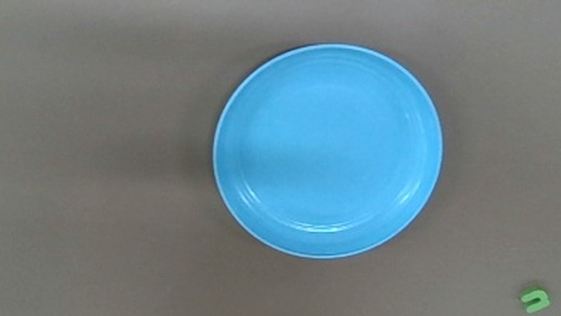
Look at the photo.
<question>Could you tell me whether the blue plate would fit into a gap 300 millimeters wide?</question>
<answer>yep</answer>
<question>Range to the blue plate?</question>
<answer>508 millimeters</answer>
